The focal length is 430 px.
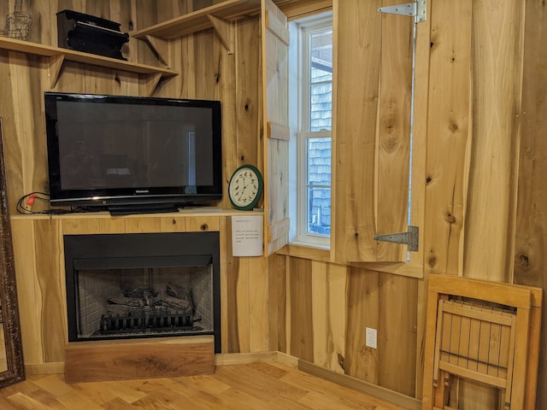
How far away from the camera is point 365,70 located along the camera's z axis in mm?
2062

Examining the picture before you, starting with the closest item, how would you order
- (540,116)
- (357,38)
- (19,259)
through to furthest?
(540,116) → (357,38) → (19,259)

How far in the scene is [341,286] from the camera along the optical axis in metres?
2.39

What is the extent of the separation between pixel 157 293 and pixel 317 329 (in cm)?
113

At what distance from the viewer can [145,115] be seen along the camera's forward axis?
2.61 metres

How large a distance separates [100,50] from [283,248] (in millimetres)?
1662

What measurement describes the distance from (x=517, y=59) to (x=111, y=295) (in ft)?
8.68

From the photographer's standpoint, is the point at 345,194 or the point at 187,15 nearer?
the point at 345,194

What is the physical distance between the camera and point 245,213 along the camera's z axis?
255cm

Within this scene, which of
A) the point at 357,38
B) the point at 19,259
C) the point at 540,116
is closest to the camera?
the point at 540,116

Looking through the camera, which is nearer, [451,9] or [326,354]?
[451,9]

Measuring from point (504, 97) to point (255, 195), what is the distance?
56.0 inches

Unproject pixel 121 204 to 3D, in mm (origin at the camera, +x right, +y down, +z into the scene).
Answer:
(-925, -3, 2596)

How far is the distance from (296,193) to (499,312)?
51.6 inches

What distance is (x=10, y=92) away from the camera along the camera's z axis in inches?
99.1

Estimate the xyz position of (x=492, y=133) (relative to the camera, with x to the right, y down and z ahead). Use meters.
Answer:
(0.95, -0.31, 1.83)

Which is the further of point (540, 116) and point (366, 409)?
point (366, 409)

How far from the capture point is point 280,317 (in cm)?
268

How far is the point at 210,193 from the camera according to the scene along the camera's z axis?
2775mm

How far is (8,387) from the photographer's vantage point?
7.81 ft

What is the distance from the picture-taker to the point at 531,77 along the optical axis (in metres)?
1.73

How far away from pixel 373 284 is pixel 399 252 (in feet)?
0.86

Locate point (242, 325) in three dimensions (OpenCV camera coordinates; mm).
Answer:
(-194, 747, 2648)
